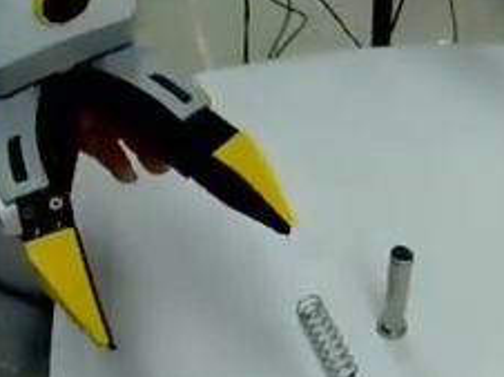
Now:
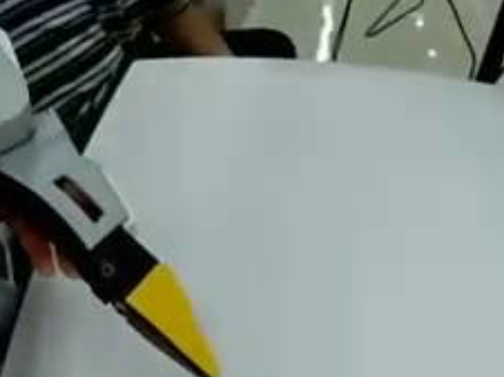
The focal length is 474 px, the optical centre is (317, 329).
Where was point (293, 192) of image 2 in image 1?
[265, 139]
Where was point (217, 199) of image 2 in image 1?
hidden
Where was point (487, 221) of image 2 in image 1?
[420, 122]
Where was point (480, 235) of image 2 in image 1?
[419, 130]
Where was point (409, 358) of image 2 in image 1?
[400, 206]
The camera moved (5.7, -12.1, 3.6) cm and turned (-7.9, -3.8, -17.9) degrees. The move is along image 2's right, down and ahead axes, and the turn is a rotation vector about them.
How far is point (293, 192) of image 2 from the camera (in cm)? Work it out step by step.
Same point in image 1: (265, 139)
Lens distortion: too large to triangulate
Depth ~ 32.3 cm
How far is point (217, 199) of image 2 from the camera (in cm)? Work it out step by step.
Same point in image 1: hidden, so can't triangulate
Depth ~ 31.6 cm
